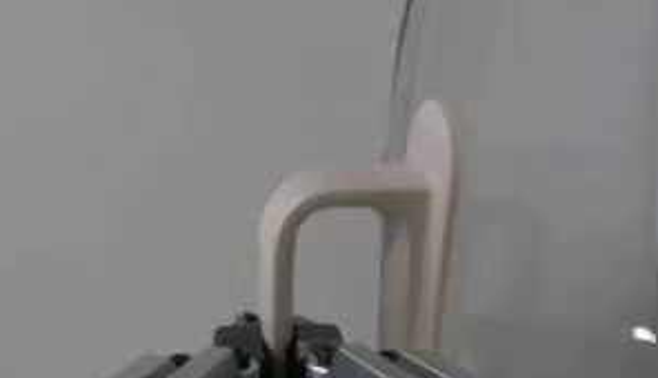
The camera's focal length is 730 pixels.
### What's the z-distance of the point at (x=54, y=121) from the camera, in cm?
The camera is 61.2 cm from the point at (x=54, y=121).

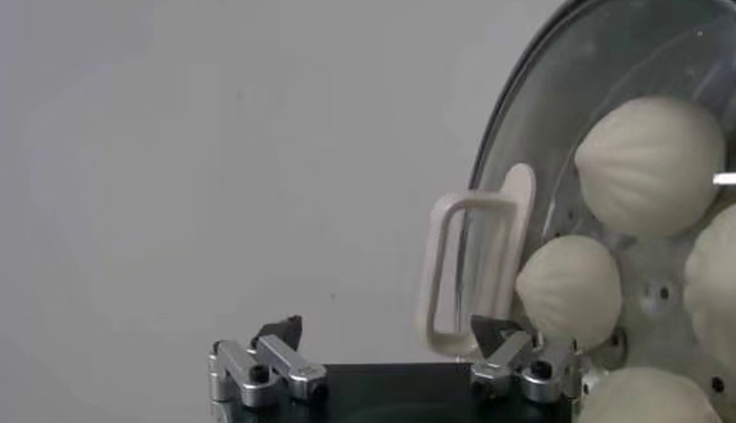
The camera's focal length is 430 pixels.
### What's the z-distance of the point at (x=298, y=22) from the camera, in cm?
The camera is 51.2 cm from the point at (x=298, y=22).

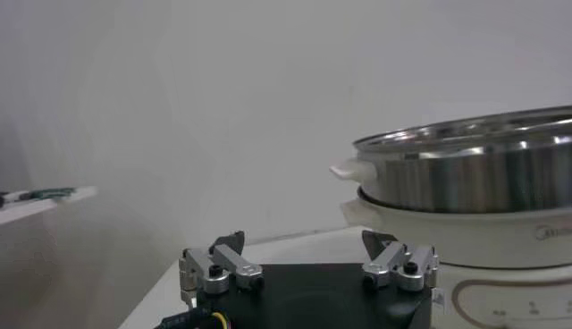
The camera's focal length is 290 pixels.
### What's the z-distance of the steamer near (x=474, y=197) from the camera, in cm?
The camera is 26.8 cm from the steamer near (x=474, y=197).

